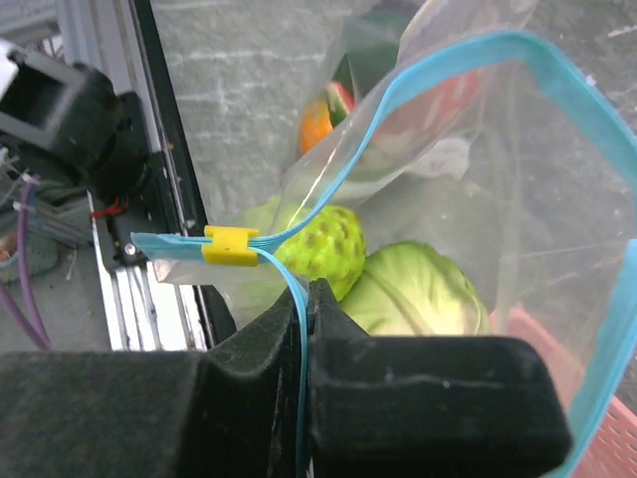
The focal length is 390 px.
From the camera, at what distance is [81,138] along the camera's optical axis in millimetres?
294

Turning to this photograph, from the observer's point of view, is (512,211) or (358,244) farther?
(512,211)

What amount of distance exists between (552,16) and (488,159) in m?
0.20

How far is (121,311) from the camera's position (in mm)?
380

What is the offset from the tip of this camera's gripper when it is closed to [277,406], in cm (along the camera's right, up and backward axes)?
(-0.4, -0.7, 9.5)

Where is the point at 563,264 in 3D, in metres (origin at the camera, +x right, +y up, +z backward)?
(0.235, -0.028, -0.383)

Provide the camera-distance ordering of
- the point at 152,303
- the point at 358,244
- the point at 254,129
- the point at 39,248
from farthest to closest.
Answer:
the point at 39,248
the point at 254,129
the point at 152,303
the point at 358,244

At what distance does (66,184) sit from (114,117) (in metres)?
0.07

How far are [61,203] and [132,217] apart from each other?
0.82 meters

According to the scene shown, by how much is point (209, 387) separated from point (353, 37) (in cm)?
29.3

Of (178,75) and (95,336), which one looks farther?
(95,336)

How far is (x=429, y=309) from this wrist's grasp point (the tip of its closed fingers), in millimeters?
92

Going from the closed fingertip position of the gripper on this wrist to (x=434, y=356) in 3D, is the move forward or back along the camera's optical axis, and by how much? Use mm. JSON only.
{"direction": "back", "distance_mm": 115}

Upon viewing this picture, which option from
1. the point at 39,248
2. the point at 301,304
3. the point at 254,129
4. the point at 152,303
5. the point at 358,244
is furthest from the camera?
the point at 39,248

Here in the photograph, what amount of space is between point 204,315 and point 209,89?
0.25 meters

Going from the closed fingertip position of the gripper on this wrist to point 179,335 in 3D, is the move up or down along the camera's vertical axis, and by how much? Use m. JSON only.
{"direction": "down", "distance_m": 0.077}

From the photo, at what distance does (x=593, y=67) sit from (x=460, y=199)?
0.709ft

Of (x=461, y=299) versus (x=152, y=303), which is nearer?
(x=461, y=299)

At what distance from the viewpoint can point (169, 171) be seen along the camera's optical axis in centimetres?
41.8

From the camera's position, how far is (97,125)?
11.93 inches

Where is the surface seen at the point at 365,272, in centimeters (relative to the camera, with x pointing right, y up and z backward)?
(2.3, -2.1, -22.4)

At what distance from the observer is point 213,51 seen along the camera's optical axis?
0.46m

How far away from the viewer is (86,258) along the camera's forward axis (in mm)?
1243

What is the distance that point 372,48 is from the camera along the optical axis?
0.26m

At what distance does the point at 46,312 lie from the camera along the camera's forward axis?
3.970 ft

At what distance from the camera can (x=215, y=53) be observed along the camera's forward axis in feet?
1.51

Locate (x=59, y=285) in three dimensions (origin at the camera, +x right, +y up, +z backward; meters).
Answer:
(-0.848, -0.156, -1.231)
